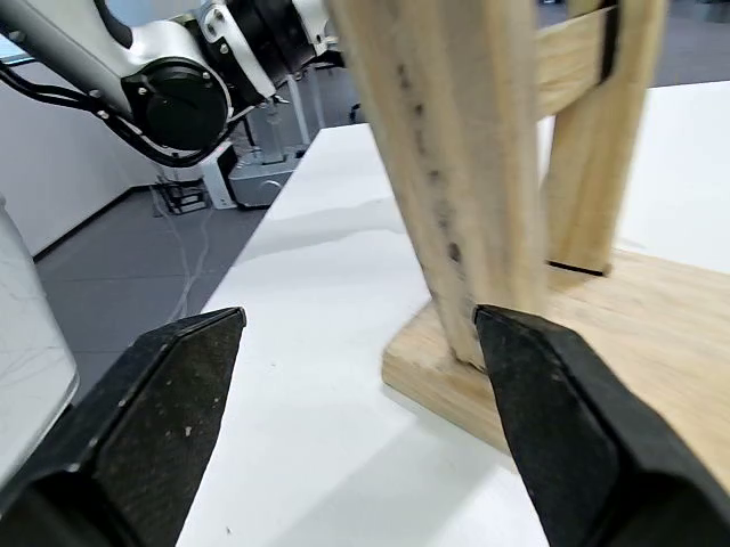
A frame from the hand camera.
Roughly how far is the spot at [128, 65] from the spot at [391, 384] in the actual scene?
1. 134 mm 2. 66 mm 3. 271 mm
3.
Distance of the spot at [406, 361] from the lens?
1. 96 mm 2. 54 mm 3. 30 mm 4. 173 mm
4.
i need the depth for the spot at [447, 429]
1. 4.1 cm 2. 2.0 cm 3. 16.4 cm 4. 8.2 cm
3.
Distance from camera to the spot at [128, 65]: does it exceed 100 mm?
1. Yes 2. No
1.
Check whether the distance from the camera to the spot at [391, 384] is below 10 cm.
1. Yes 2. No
2.
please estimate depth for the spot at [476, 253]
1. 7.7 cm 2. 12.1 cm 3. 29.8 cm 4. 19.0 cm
2.
